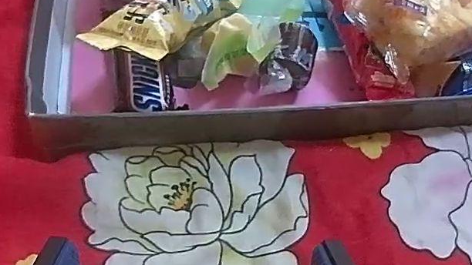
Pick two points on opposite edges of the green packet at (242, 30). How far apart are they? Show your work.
Physical span ≈ 2.9 cm
Edges: (225, 17), (271, 52)
Span in pixels = √((271 - 225)² + (52 - 17)²) = 58 px
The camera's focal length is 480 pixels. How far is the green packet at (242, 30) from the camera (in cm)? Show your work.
Distance = focal length · physical span / span in pixels = 480 · 2.9 / 58 = 24.0 cm
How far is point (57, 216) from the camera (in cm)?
20.3
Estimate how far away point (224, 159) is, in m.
0.226
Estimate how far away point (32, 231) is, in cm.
19.7
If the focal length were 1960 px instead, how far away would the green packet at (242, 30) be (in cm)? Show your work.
Distance = focal length · physical span / span in pixels = 1960 · 2.9 / 58 = 98.0 cm
